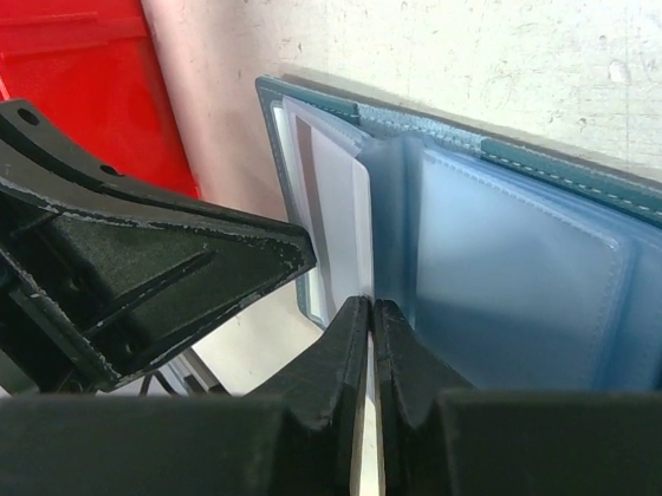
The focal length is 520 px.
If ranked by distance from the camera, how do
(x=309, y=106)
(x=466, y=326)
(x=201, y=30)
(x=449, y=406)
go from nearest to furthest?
(x=449, y=406) < (x=466, y=326) < (x=309, y=106) < (x=201, y=30)

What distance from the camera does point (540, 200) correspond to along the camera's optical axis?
10.0 centimetres

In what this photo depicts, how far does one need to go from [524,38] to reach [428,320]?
8.2 centimetres

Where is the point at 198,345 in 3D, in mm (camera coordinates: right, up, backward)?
(-125, -93, -503)

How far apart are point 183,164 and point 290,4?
0.576 feet

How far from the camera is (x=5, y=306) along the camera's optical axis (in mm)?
176

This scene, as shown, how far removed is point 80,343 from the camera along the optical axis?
18.0cm

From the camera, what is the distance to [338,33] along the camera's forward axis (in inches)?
5.77

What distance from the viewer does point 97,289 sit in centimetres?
18.6

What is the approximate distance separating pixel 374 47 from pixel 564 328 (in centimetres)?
8.6

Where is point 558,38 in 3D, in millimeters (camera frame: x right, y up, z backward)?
(41, 38, -89)

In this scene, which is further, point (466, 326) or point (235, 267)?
point (235, 267)

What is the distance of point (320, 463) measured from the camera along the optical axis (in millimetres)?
49

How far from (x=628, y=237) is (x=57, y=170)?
17.9 centimetres

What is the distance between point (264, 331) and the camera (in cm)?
30.5

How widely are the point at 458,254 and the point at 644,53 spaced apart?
0.063 metres

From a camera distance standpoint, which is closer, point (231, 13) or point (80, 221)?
point (80, 221)

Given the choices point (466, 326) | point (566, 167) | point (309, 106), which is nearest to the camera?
point (566, 167)

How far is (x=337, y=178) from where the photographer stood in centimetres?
15.3

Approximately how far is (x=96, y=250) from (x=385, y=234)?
101 mm

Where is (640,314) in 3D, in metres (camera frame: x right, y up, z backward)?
(0.057, -0.012, -0.089)

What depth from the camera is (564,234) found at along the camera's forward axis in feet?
0.321
